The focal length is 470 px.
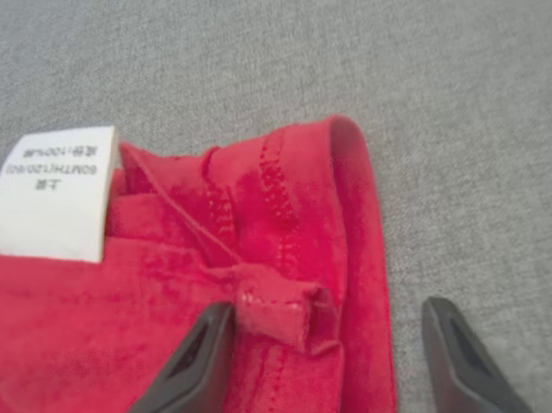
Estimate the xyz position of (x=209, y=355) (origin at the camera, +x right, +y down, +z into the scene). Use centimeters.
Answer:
(-1.2, 2.8, 8.5)

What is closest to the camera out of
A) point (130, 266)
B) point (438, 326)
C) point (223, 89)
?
point (438, 326)

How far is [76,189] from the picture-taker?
11.0cm

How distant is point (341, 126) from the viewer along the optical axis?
0.110 meters

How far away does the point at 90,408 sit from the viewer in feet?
0.324

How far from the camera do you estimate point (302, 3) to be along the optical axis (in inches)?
6.17

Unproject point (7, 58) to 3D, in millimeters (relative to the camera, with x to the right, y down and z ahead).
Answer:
(-116, -63, 222)

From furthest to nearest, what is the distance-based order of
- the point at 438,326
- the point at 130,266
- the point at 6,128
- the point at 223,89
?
the point at 6,128
the point at 223,89
the point at 130,266
the point at 438,326

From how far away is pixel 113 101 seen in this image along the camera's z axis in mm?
169

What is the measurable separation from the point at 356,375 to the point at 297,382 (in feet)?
0.040

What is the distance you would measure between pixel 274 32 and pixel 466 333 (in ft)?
0.366

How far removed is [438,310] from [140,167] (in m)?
0.075

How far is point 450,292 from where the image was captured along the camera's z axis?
94 millimetres

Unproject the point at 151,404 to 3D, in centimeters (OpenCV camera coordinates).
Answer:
(-2.1, 3.2, 7.5)

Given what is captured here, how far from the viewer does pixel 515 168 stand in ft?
0.334

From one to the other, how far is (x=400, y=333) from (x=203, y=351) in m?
0.040

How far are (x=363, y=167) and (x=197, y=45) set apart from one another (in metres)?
0.085

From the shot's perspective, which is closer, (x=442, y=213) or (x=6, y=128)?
(x=442, y=213)

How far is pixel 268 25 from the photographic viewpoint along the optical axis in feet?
0.518

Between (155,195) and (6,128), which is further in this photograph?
(6,128)

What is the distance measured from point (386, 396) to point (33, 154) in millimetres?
96

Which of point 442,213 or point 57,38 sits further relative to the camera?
point 57,38

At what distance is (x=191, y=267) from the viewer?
104 millimetres
